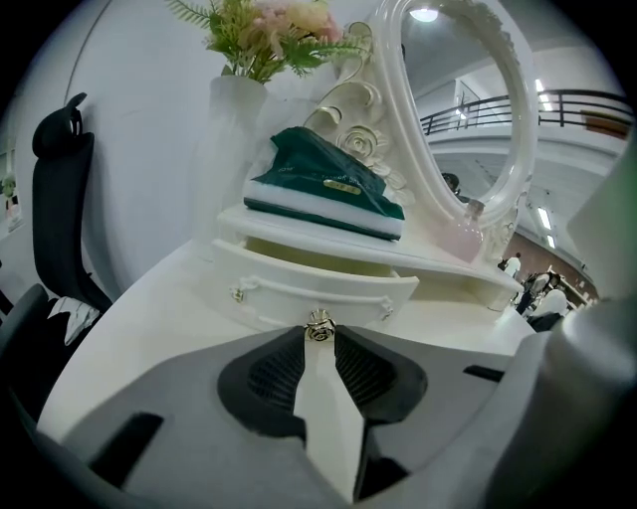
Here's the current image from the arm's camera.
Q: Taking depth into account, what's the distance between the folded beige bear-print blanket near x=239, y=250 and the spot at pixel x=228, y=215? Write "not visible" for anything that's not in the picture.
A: not visible
Q: Let me know the depth of the drawer. Write "not visible" for anything that's not in the picture.
A: The depth is 4in.
Q: Find the green pouch. Give the pixel, then the depth in inches. Write "not visible" for anything that's not in the picture.
A: x=323, y=189, 5in
Q: What distance separates the low shelf near x=298, y=231 from the camera? Write "not visible" for anything that's not in the picture.
A: I'd estimate 5in.
Q: I'd like to know which is nearer the camera: the spot at pixel x=223, y=135 or the spot at pixel x=322, y=281.
A: The spot at pixel x=322, y=281, I think.
Q: Tell me how far into the scene the spot at pixel x=242, y=155 sits, measured from the camera.
A: I'd say 6in.
Q: Between the small metal knob near x=319, y=326 and the spot at pixel x=291, y=208, which is nearer the lens? Write "not visible" for anything that's not in the picture.
A: The small metal knob near x=319, y=326, it seems.
